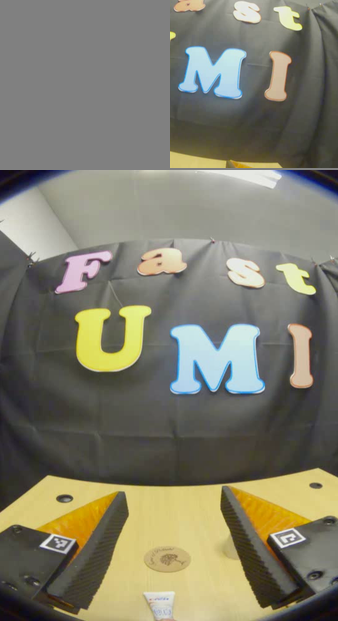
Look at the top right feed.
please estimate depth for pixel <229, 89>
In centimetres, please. 70.4 cm
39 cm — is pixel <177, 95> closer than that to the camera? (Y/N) N
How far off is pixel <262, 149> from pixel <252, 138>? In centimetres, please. 10.6 cm
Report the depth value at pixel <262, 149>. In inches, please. 28.8 in
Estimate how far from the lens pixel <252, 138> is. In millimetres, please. 720 mm
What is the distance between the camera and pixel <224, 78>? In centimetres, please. 70.7 cm
